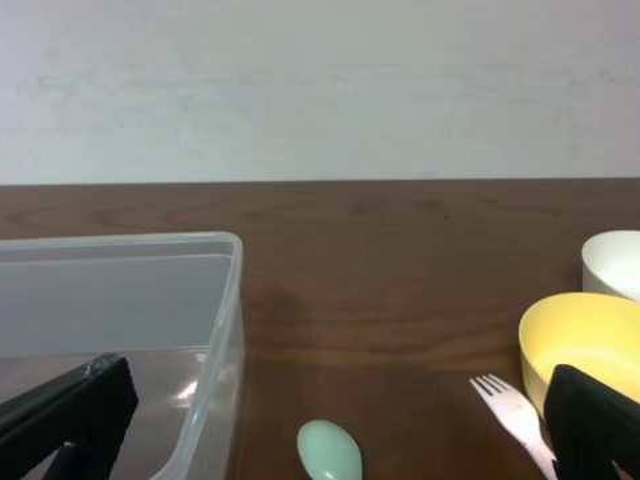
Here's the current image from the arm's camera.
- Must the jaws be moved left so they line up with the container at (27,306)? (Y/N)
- Y
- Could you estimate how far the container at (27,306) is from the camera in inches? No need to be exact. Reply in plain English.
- Roughly 13 inches from the viewpoint.
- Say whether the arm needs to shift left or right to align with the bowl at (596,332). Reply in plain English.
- Should be right.
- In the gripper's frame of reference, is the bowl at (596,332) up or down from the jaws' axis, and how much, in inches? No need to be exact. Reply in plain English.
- It's 5 inches down.
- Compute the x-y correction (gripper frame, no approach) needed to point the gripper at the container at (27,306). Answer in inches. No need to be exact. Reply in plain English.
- Move 9 inches left and 4 inches down.
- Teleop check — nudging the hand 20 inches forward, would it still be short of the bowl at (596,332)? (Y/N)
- N
